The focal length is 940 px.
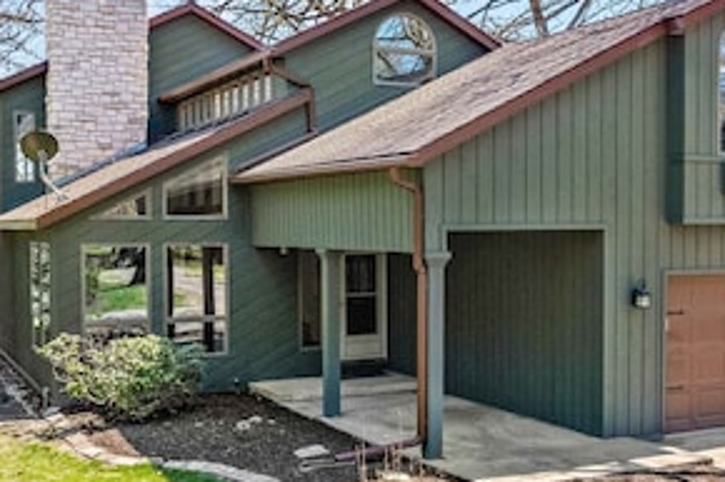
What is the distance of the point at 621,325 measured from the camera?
972 cm

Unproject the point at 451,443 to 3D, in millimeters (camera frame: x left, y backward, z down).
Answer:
(-922, -9661, 2073)

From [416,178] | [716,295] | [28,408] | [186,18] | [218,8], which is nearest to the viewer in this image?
[416,178]

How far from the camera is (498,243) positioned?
1148 centimetres

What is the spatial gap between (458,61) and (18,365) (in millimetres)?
8459

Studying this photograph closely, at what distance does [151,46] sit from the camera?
17.3m

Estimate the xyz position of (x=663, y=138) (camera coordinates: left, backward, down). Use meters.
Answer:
(-3.25, -9.92, -1.10)

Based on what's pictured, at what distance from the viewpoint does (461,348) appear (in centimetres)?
1243

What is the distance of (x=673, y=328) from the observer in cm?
1012

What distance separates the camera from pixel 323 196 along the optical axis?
35.9ft

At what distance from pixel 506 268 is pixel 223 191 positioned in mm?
4152

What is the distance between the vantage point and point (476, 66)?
13346 millimetres

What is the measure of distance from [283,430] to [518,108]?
4.39m

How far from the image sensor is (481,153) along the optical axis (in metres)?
8.98

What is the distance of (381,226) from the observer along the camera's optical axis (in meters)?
9.60

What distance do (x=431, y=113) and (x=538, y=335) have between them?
2.82 metres

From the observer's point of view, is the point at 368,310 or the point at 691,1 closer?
the point at 691,1

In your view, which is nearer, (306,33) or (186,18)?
(306,33)

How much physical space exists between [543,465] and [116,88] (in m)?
10.5

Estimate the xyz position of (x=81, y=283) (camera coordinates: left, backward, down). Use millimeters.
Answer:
(3597, -12492, 542)

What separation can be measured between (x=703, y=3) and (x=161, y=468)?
719cm

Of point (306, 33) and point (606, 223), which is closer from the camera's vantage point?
point (606, 223)

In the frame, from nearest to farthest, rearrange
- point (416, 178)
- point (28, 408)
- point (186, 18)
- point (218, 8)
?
point (416, 178) < point (28, 408) < point (186, 18) < point (218, 8)
